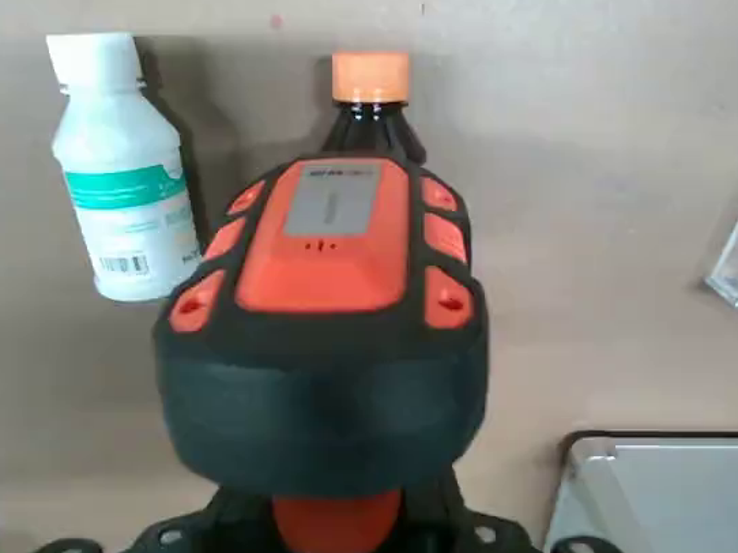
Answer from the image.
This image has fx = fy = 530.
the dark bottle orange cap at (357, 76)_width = 17 mm
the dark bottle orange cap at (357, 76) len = 27 mm
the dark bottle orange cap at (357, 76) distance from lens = 186 mm
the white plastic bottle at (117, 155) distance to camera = 188 mm
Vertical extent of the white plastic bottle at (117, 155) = 43 mm
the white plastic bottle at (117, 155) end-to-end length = 97 mm
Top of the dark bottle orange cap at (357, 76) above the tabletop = 33 mm
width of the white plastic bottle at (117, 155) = 42 mm
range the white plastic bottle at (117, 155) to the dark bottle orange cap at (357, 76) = 91 mm
